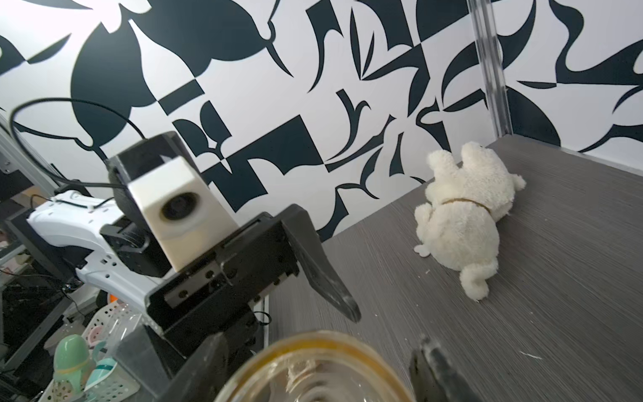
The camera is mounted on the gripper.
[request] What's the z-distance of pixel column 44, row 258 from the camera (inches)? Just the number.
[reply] 15.9
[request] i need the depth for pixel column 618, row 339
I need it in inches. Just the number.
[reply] 12.6
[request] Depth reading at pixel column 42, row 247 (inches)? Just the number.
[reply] 15.7
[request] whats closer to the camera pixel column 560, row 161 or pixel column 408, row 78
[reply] pixel column 560, row 161
